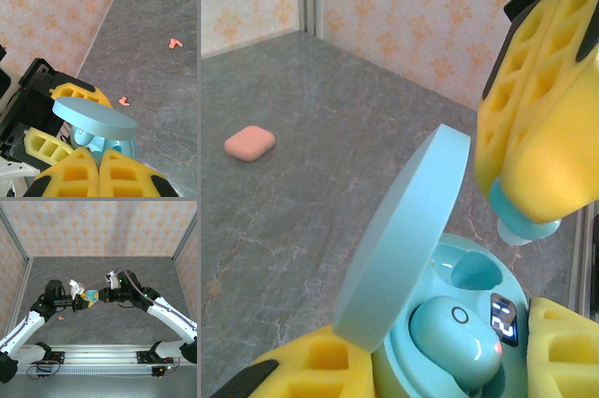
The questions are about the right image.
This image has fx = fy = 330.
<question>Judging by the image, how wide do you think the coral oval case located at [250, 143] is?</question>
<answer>Around 59mm across.</answer>
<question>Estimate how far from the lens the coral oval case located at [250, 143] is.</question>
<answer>Somewhere near 439mm.</answer>
